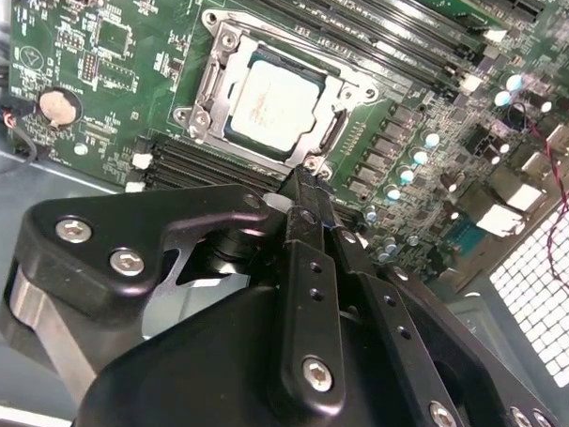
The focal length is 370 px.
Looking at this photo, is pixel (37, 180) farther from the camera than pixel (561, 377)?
yes
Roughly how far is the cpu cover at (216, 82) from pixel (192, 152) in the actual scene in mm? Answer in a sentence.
It's about 48 mm.
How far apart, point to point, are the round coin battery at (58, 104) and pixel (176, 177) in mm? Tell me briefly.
Approximately 77 mm.
